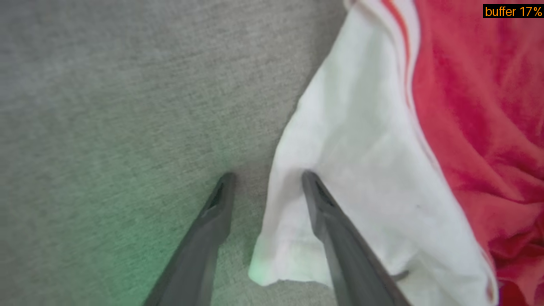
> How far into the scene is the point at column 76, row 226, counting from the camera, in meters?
around 0.074 m
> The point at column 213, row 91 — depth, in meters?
around 0.079 m
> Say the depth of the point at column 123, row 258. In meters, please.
around 0.080 m
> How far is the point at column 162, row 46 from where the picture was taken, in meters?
around 0.070 m
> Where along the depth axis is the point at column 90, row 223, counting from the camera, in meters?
around 0.075 m
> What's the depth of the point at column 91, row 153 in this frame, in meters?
around 0.071 m
